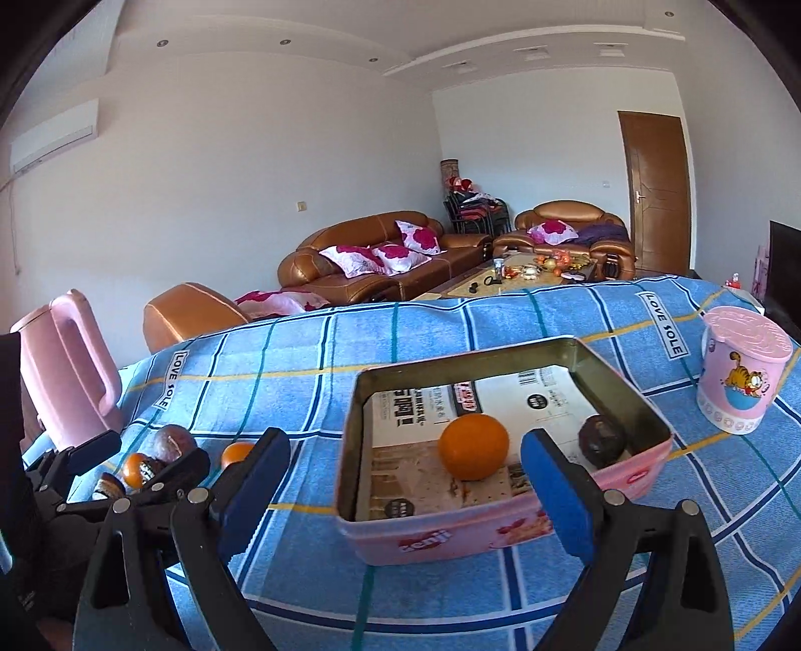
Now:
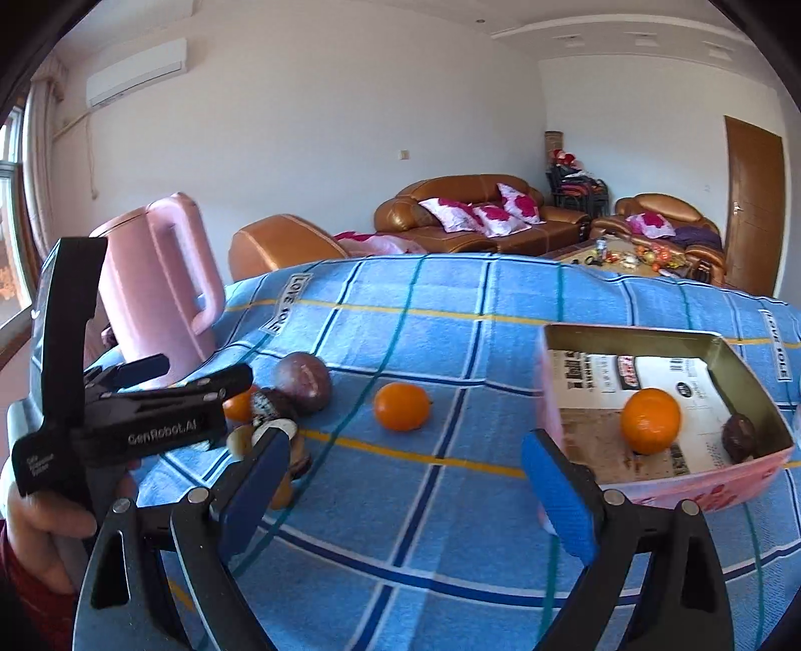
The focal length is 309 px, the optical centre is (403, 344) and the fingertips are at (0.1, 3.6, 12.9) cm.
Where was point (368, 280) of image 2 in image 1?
[231, 351]
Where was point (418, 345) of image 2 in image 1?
[269, 406]
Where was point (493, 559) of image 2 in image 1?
[310, 586]
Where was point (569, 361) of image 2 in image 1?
[399, 400]
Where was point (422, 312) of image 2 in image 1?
[272, 375]
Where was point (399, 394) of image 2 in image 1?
[238, 452]
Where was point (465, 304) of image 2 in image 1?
[308, 361]
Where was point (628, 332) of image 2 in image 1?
[455, 360]
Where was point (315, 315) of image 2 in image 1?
[191, 388]
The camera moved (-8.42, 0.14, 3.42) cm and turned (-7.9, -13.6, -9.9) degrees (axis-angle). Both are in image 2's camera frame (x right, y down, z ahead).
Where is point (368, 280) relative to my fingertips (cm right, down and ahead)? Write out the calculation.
Match in image 1: (231, 351)
Lens distortion: too large to triangulate
Estimated depth ≈ 34.8 cm
Right of the camera ≈ -4.0 cm
Down from the camera ≈ -7.4 cm
From the fingertips = (right, down, depth) - fingertips = (-4.0, -7.4, 34.8) - (0.1, 3.6, 12.9) = (-4.1, -11.0, 21.9) cm
Is that point where the fingertips would close? no
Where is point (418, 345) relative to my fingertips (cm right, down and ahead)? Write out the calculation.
Match in image 1: (269, 406)
Lens distortion: too large to triangulate
Estimated depth ≈ 28.7 cm
Right of the camera = (x - centre x) · depth / focal length = (418 - 403) · 28.7 / 309 = 1.4 cm
Down from the camera = (y - centre y) · depth / focal length = (345 - 344) · 28.7 / 309 = 0.1 cm
From the fingertips = (right, down, depth) - fingertips = (1.4, 0.1, 28.7) - (0.1, 3.6, 12.9) = (1.3, -3.5, 15.8) cm
Is that point where the fingertips would close? no
